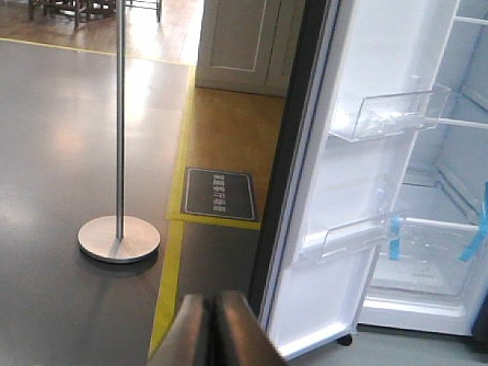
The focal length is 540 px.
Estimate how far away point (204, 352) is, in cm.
9.1
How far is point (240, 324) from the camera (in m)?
0.10
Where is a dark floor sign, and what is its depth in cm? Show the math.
Position in the image: (216, 193)
Edges: (185, 189), (252, 197)
Span in pixels = sqrt((252 - 185)**2 + (197 - 189)**2) = 67 px
Actual span ~ 28.8 cm
Distance from the camera = focal length * actual span / span in pixels = 540 * 28.8 / 67 = 232.1 cm
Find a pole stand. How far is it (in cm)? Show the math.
Position in the image: (99, 242)
Edges: (79, 239), (159, 239)
Span in pixels = 159 - 79 = 80 px
Actual span ~ 26.2 cm
Distance from the camera = focal length * actual span / span in pixels = 540 * 26.2 / 80 = 176.8 cm
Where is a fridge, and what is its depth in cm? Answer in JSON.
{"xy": [427, 103], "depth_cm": 110.2}
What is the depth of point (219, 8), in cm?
358.5
